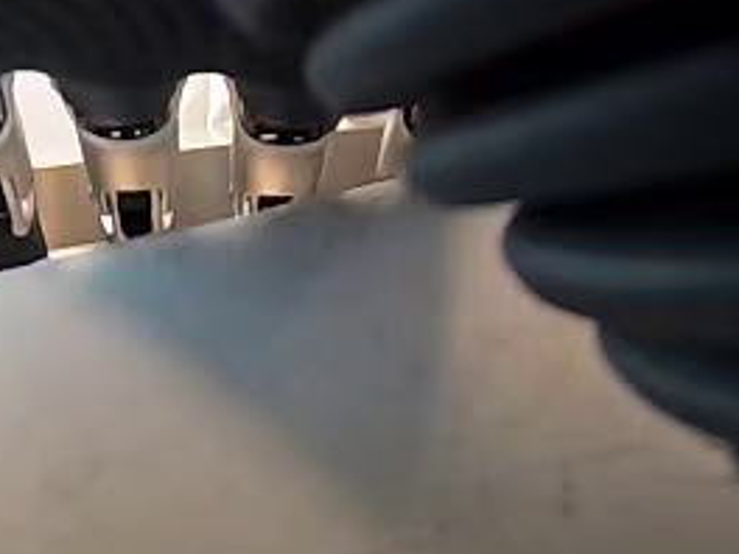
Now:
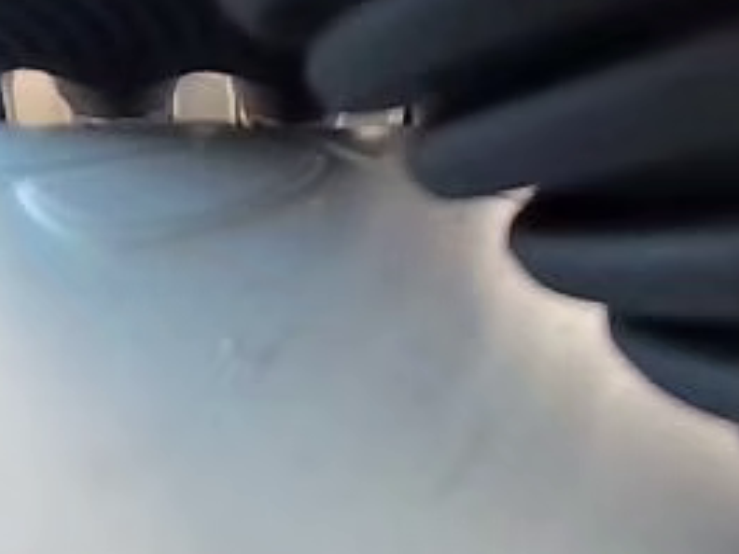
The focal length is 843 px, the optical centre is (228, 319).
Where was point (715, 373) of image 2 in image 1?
on the gripper
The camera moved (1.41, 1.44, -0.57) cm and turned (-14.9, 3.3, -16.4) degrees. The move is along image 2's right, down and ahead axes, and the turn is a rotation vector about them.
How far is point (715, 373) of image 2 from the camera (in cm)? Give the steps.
Match in image 1: it moves with the camera, so can't triangulate
Depth ≈ 6.0 cm
